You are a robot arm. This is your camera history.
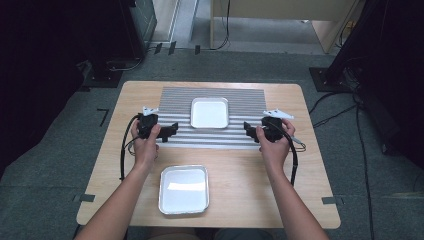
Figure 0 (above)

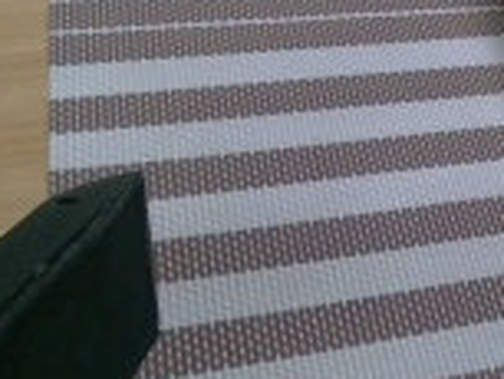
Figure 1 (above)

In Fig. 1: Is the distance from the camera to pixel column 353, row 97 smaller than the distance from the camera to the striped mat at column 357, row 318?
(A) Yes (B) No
B
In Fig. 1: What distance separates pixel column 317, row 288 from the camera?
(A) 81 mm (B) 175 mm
B
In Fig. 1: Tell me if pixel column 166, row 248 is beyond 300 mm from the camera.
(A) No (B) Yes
A
